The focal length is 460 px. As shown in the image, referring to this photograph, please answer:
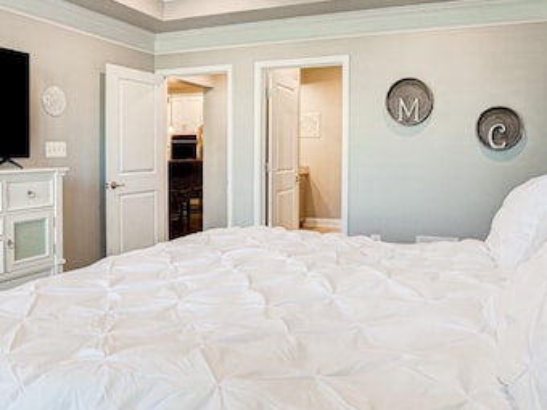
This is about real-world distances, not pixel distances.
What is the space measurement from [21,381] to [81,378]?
0.14 meters

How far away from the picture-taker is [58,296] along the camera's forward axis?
158 centimetres

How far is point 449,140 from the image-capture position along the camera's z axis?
12.2 feet

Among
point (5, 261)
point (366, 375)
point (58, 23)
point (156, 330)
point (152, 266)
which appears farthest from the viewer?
point (58, 23)

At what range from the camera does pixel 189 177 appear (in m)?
6.13

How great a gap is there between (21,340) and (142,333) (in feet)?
0.98

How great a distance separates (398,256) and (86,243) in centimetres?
297

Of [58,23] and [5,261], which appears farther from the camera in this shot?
[58,23]

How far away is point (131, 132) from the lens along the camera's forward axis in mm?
4270

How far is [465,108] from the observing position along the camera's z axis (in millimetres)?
3652

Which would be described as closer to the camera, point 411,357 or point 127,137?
point 411,357

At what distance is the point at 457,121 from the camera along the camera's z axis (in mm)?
3684

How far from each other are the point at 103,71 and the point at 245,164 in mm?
1579

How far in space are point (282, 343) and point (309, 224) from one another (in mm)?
6002

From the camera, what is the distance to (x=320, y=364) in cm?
112

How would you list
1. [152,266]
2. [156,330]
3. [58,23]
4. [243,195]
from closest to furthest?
[156,330]
[152,266]
[58,23]
[243,195]

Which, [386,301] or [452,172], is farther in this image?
[452,172]

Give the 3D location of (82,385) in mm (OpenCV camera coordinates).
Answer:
(-405, 376, 1034)

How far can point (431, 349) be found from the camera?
119 centimetres

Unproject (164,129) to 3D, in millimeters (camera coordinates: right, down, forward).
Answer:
(-1121, -801, 4673)

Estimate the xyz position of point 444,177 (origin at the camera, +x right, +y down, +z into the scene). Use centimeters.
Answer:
(144, -24, 378)

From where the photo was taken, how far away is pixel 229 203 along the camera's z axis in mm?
4604

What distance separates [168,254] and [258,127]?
247cm
